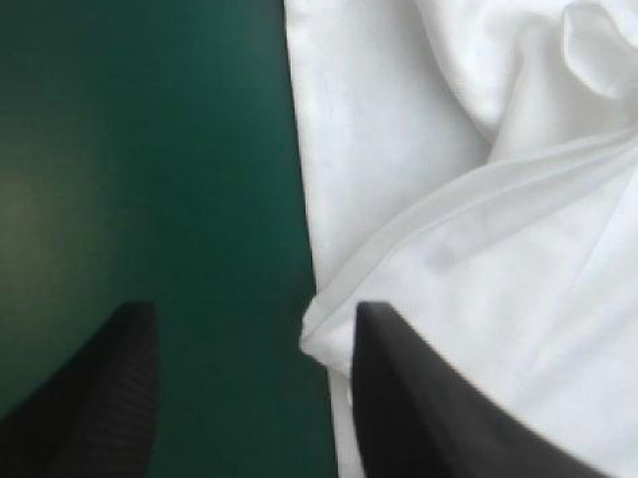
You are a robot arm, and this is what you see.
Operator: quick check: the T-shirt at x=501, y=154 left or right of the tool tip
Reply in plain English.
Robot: For the T-shirt at x=501, y=154, it's right.
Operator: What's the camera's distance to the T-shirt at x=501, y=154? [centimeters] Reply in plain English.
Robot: The T-shirt at x=501, y=154 sits about 22.6 cm away.
